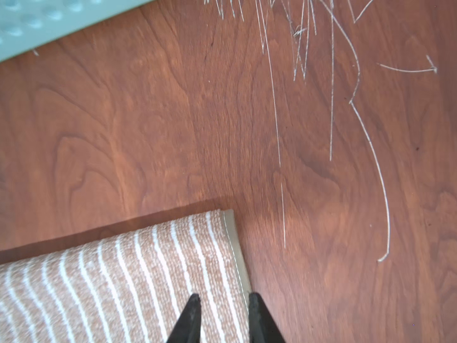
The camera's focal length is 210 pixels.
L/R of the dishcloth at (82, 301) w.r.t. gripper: left
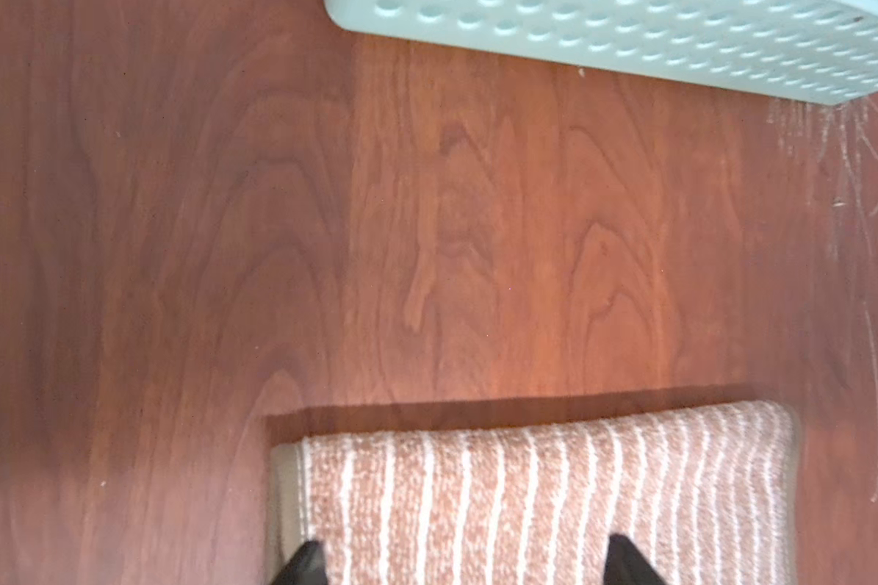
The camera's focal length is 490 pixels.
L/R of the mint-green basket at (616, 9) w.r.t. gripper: right
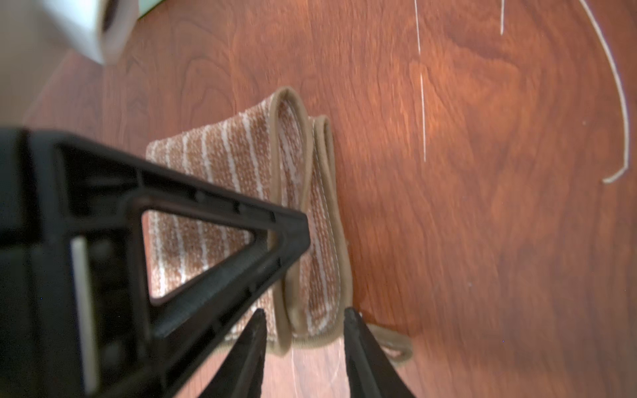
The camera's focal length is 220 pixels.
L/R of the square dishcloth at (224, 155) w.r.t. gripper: left
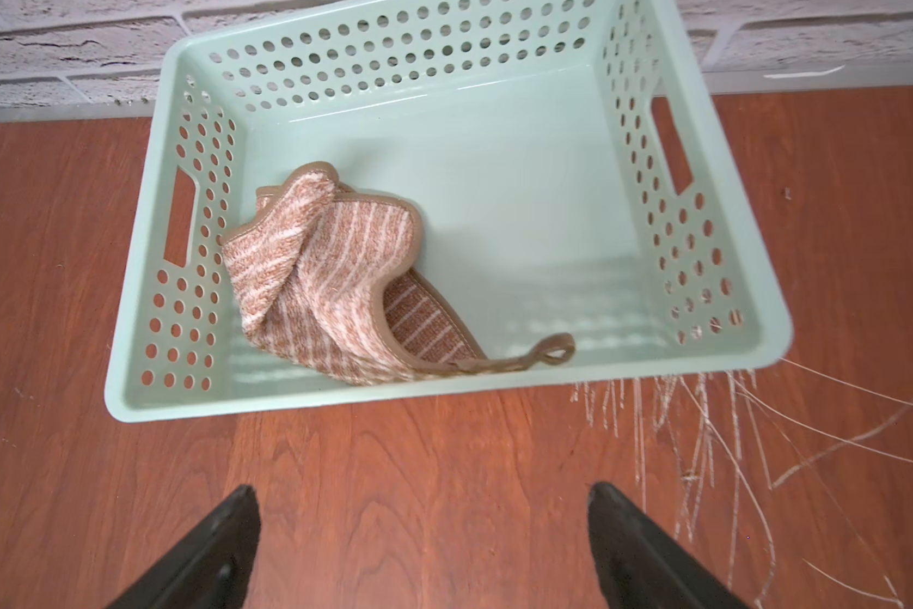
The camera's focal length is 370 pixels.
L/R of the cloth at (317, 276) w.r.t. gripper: left
